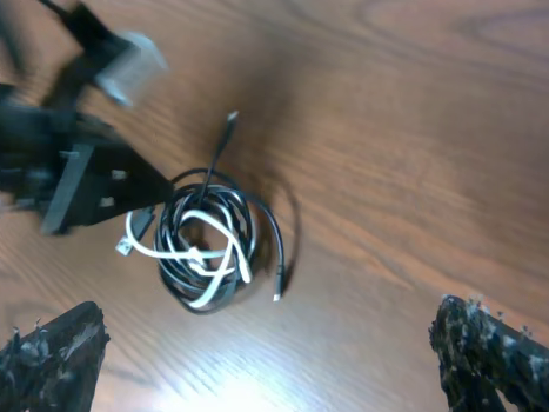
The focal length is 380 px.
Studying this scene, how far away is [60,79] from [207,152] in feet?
0.57

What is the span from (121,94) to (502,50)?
327mm

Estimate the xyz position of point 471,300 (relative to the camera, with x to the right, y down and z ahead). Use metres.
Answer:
(0.152, 0.073, 0.298)

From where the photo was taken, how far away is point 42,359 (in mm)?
69

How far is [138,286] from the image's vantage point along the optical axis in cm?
38.7

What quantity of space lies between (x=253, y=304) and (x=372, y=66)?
257mm

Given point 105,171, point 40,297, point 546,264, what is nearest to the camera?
point 105,171

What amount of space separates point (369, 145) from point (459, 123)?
0.255 feet

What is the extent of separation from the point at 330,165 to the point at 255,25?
0.20 metres

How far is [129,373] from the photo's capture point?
36.3cm

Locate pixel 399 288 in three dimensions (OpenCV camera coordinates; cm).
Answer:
(10.1, 6.8, 31.5)

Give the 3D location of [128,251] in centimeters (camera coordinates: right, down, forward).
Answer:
(-15.5, 4.8, 40.1)

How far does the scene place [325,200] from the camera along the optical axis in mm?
354

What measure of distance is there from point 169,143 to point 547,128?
35.8cm

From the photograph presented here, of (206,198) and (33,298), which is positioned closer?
(206,198)

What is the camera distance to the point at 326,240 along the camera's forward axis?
13.53 inches

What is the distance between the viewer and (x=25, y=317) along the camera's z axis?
0.42 m

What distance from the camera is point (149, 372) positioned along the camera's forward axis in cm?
35.8

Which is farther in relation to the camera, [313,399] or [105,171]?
[313,399]

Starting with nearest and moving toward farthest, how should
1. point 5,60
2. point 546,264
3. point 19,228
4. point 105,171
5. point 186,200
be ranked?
point 5,60 → point 105,171 → point 546,264 → point 186,200 → point 19,228

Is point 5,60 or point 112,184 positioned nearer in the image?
point 5,60

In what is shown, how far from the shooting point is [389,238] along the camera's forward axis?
0.33 metres

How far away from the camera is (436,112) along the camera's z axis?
0.35 metres
